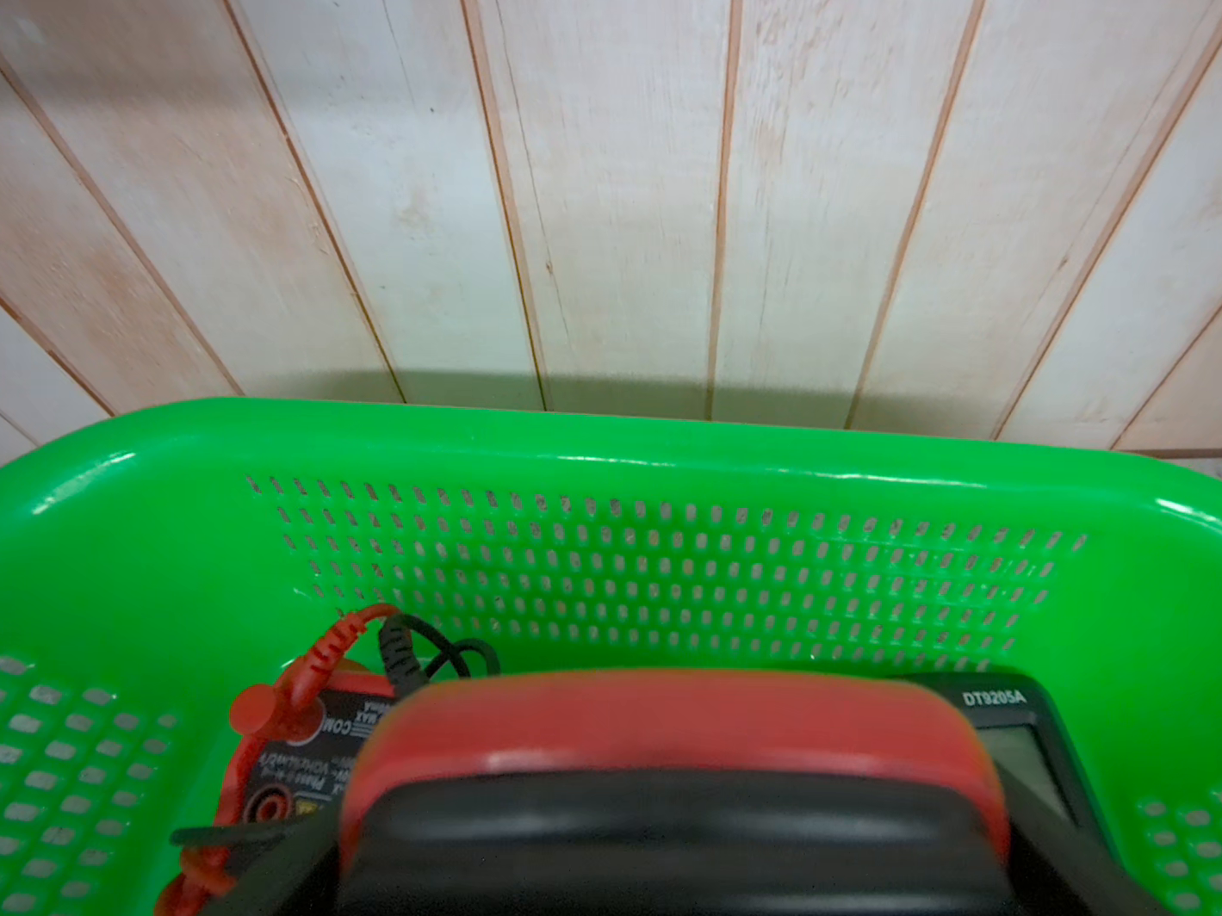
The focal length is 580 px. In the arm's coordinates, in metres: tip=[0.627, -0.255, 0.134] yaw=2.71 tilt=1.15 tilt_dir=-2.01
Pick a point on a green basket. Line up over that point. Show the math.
Green basket: pixel (672, 452)
Going straight down, the gripper lands at: (678, 786)
Error right in the image: about -0.001 m
Error up in the image: about 0.078 m
Image right, in the arm's axes = (cos(yaw), sin(yaw)) = (cos(2.71), sin(2.71)) = (-0.908, 0.418)
Image up, in the arm's axes = (-sin(yaw), cos(yaw)) = (-0.418, -0.908)
Move = error right * image right + error up * image up = -0.001 * (-0.908, 0.418) + 0.078 * (-0.418, -0.908) = (-0.032, -0.071) m
New position = tip + move = (0.627, -0.255) + (-0.032, -0.071) = (0.595, -0.326) m
Length of the move = sqrt((-0.032)^2 + (-0.071)^2) = 0.078 m
Lined up before moving (within 0.02 m)? 0.078 >= 0.02, so no
